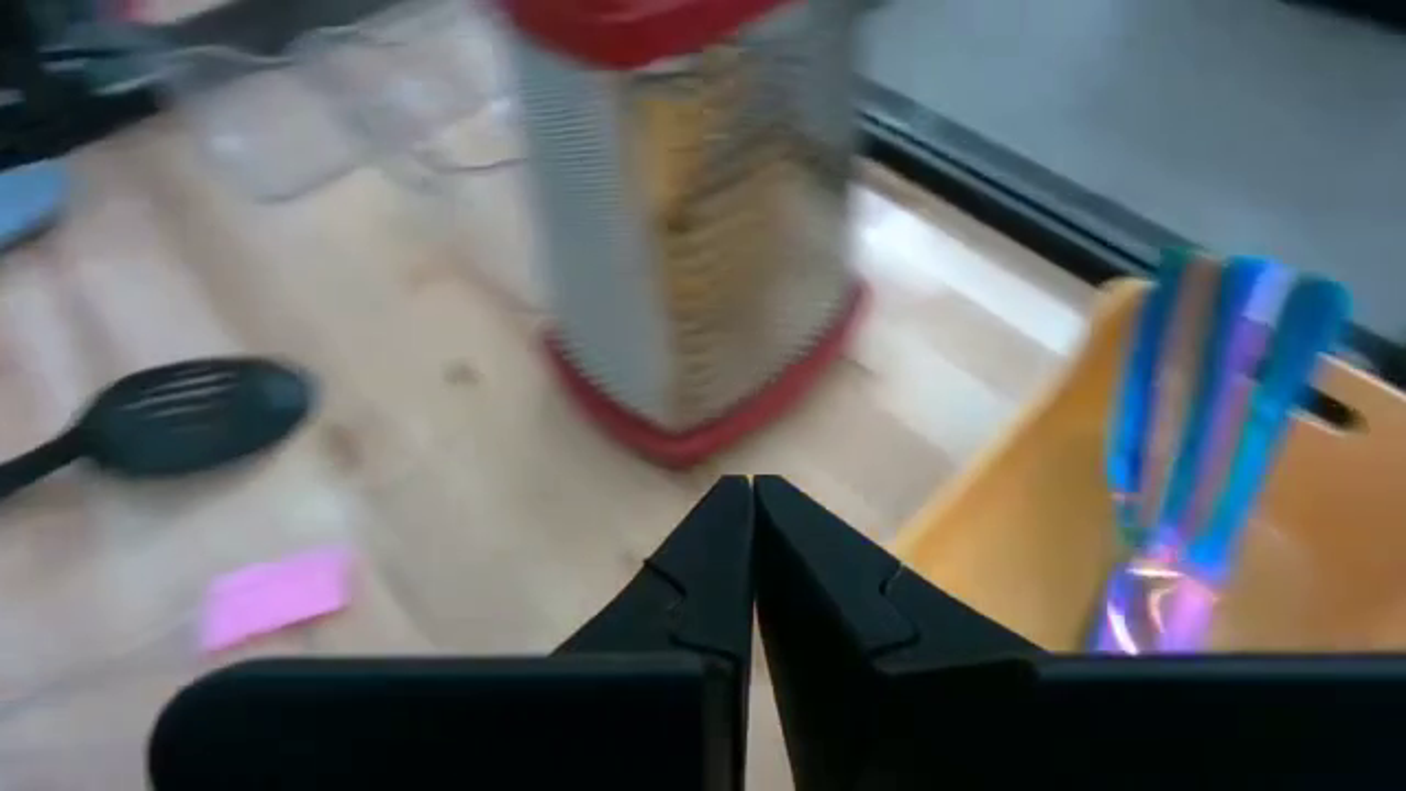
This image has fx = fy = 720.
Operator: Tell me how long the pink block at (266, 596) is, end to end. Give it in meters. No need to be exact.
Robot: 0.06
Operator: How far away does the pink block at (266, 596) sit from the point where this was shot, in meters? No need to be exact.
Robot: 0.30
